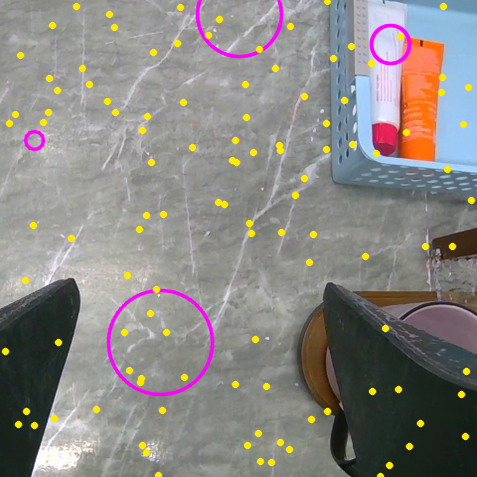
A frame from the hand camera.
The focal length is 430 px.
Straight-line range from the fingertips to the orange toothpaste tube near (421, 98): 330 millimetres.
